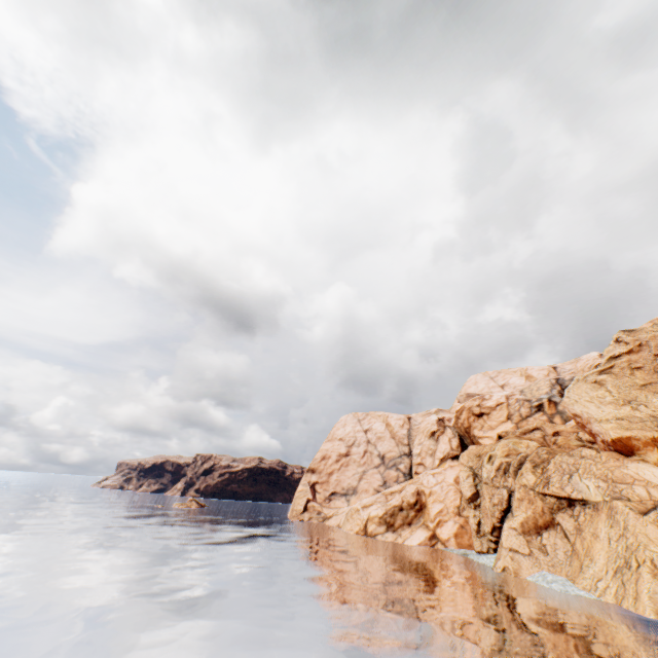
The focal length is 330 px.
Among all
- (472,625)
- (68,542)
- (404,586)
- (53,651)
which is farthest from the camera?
(68,542)

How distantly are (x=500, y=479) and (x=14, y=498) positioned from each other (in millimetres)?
99799

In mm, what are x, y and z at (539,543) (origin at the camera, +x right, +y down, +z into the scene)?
(22827, 23273, 35719)

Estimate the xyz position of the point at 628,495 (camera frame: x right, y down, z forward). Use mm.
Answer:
(31342, 17364, 34406)

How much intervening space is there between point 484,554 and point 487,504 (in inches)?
234

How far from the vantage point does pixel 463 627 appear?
64.7 feet

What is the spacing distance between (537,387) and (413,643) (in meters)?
59.0

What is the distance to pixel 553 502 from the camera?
3769 centimetres

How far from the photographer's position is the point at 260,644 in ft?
52.5

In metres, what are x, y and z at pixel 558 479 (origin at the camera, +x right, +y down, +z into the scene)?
(27.39, 17.95, 39.22)

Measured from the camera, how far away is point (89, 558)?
1138 inches

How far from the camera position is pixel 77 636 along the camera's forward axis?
15438 millimetres

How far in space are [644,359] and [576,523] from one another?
21.7m

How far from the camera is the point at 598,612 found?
2439 cm

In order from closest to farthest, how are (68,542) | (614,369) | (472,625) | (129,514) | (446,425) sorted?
(472,625)
(68,542)
(614,369)
(129,514)
(446,425)

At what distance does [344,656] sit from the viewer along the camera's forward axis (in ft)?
50.3

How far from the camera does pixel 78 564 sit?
1059 inches

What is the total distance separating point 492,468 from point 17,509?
3039 inches

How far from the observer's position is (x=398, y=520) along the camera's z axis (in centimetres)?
5391

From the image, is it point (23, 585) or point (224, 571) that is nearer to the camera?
point (23, 585)

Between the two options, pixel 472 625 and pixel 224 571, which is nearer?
pixel 472 625

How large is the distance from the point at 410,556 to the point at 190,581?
87.7 feet

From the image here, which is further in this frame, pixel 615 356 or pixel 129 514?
pixel 129 514
